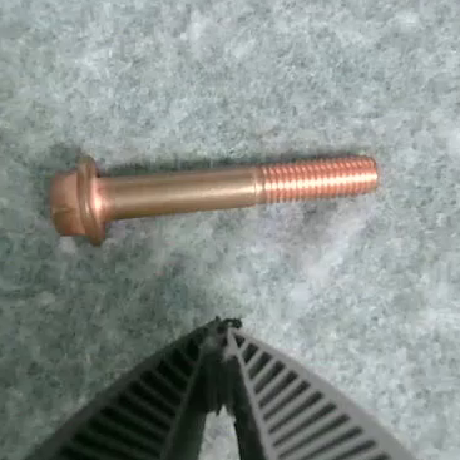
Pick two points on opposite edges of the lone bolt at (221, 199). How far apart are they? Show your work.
Physical size ~ 5.9 cm
Opposite edges: (49, 202), (315, 198)
Size in pixels = sqrt((315 - 49)**2 + (202 - 198)**2) = 266 px
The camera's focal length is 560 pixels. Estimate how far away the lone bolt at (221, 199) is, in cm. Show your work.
Depth = focal length * physical size / size in pixels = 560 * 5.9 / 266 = 12.4 cm
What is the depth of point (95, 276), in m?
0.13
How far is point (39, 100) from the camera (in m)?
0.14
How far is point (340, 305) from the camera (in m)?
0.13
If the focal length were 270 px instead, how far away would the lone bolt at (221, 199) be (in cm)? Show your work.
Depth = focal length * physical size / size in pixels = 270 * 5.9 / 266 = 6.0 cm
